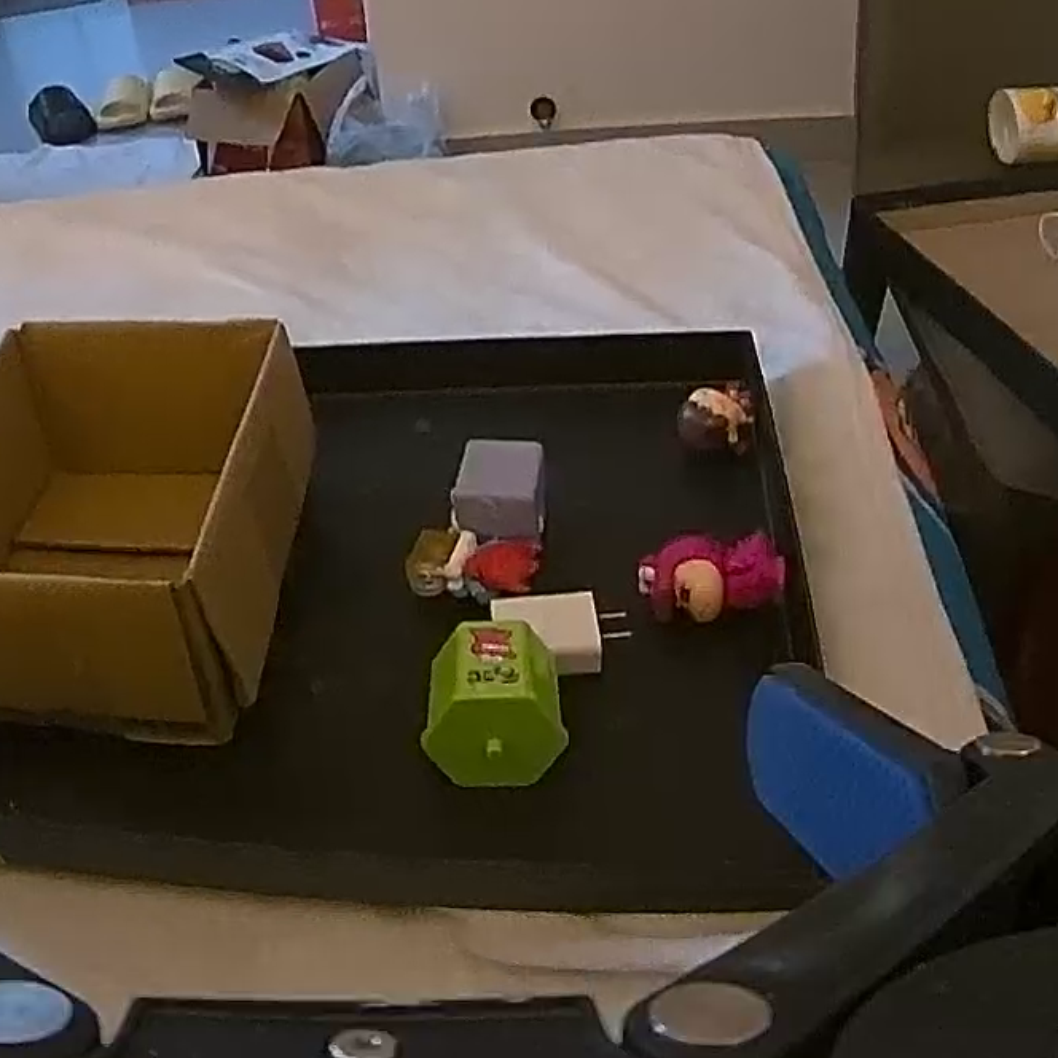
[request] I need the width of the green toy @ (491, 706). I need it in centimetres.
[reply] 5.1 cm
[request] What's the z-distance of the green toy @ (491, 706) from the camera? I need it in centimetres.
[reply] 44.1 cm
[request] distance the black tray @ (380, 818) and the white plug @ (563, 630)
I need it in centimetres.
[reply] 11.6 cm
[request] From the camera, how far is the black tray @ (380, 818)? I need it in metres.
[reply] 0.458 m
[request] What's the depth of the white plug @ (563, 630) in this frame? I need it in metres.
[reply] 0.507 m
